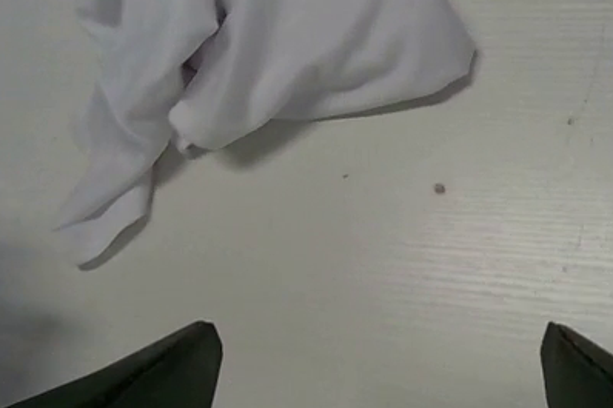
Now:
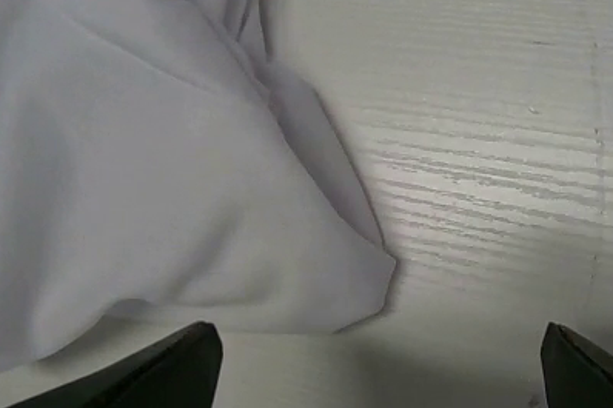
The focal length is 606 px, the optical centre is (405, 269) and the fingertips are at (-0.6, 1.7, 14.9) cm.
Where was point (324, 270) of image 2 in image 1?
[431, 38]
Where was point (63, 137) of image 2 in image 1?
out of view
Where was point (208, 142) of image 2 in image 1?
out of view
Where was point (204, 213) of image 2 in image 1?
[361, 1]
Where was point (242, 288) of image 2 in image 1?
[382, 53]
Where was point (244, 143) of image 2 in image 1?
out of view
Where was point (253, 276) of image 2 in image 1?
[388, 43]
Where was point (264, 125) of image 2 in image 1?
out of view
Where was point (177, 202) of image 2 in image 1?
out of view
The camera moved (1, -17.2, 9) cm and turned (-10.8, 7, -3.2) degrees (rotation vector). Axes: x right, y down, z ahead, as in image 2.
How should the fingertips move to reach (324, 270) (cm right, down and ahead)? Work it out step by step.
Same point in image 1: (431, 38)
Lens distortion: small
Without the rotation = (431, 38) rotated by (10.8, -7, 3.2) degrees = (373, -105)
Parallax in y = -105 - 270 = -375 px
Pixels from centre = -105 - 269 = -374 px
Depth = (focal length · move down - pixels from centre · move ahead) / parallax = (606 · (-17.2) - (-374) · 9) / (-375) = (-10423.2 - (-3366)) / (-375) = -7057.2 / (-375) = 18.8 cm
Right of the camera = (x - centre x) · depth / focal length = (324 - 405) · 18.8 / 606 = -2.5 cm
Down from the camera = (y - centre y) · depth / focal length = (270 - 269) · 18.8 / 606 = 0.0 cm
Offset = (right, down, depth) - fingertips = (-2.5, 0.0, 18.8) - (-0.6, 1.7, 14.9) = (-1.9, -1.7, 3.9) cm
Between the fingers? no
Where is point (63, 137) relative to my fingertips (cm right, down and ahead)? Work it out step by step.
Same point in image 1: out of view, so can't triangulate
Depth by eye ≈ 17.0 cm
Right of the camera = (x - centre x) · depth / focal length = (63 - 405) · 17.0 / 606 = -9.6 cm
Down from the camera = (y - centre y) · depth / focal length = (137 - 269) · 17.0 / 606 = -3.7 cm
Offset = (right, down, depth) - fingertips = (-9.6, -3.7, 17.0) - (-0.6, 1.7, 14.9) = (-9.0, -5.4, 2.1) cm
Between the fingers? no
